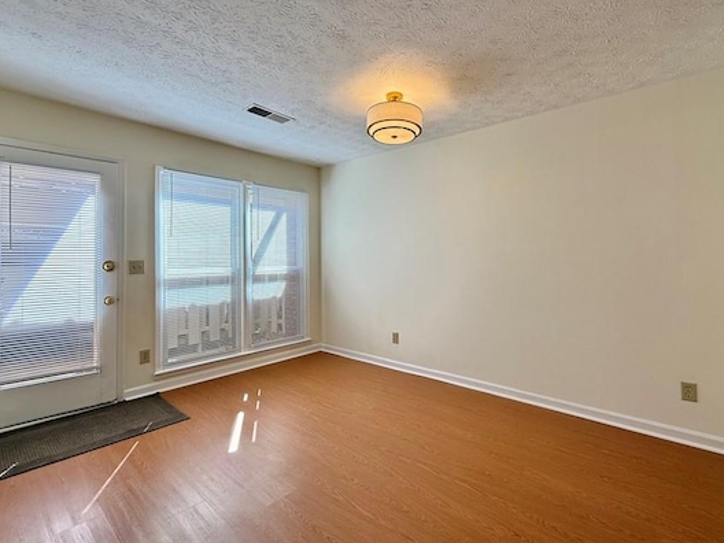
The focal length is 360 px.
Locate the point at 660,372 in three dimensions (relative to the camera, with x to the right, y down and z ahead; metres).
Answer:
(2.05, 0.69, 2.45)

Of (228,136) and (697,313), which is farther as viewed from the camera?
(228,136)

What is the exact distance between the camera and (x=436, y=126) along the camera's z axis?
10.6ft

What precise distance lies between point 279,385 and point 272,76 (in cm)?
267

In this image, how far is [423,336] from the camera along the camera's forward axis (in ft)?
12.5

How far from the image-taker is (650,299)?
8.08ft

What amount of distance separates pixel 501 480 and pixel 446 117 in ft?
8.65

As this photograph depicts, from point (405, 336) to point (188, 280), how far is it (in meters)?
2.27

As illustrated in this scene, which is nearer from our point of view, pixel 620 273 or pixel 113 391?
pixel 620 273

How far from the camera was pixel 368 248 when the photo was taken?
4289mm

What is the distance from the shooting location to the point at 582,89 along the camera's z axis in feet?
8.11

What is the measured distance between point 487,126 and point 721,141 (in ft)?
5.29

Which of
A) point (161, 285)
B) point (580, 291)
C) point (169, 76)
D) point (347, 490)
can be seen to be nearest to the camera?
point (347, 490)

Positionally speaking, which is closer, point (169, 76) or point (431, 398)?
point (169, 76)

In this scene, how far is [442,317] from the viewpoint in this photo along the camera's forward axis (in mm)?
3652

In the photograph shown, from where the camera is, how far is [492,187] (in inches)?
127

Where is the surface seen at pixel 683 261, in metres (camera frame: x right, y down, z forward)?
(2.14, -0.07, 2.33)

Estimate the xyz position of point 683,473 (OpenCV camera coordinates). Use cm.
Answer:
(181, 113, 203)

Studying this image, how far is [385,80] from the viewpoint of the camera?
2343mm

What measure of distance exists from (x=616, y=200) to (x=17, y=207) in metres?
4.32

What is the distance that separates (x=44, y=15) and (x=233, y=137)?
6.02 ft

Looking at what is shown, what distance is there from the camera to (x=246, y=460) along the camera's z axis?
2.30m

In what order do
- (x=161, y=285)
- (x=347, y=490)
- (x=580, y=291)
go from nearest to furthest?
1. (x=347, y=490)
2. (x=580, y=291)
3. (x=161, y=285)
